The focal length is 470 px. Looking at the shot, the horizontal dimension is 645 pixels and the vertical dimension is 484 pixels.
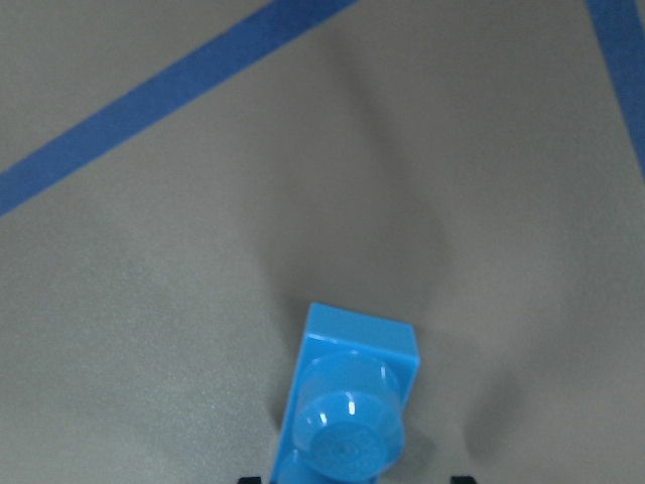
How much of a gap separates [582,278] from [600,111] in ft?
0.162

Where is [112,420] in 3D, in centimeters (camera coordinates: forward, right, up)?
(17.3, -7.8, -6.5)

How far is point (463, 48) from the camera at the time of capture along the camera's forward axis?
124 millimetres

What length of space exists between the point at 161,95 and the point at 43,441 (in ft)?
0.457

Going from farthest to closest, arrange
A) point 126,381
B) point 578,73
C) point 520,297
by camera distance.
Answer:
point 126,381 → point 520,297 → point 578,73

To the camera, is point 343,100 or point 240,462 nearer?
point 343,100

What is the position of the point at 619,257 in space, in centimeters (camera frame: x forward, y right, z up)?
(14.1, 8.9, -0.4)

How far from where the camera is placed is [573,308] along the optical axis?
14.6 cm

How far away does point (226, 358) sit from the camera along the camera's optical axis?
0.161 metres

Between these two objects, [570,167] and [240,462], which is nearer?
[570,167]

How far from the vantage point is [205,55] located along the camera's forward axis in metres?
0.129

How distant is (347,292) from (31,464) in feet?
0.474

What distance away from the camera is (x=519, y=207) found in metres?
0.137

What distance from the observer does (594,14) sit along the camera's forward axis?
121 millimetres

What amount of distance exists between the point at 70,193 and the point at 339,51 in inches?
3.62

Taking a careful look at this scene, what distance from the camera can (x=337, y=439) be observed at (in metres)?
0.122

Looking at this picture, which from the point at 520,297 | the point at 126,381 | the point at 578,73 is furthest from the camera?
the point at 126,381

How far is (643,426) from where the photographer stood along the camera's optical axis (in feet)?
0.517

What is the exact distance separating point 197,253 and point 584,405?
137 millimetres

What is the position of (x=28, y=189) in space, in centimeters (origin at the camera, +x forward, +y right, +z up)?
(14.5, -9.1, 1.7)

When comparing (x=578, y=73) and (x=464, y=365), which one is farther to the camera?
(x=464, y=365)

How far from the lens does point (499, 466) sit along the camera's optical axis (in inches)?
6.59

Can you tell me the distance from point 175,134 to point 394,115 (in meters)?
0.063
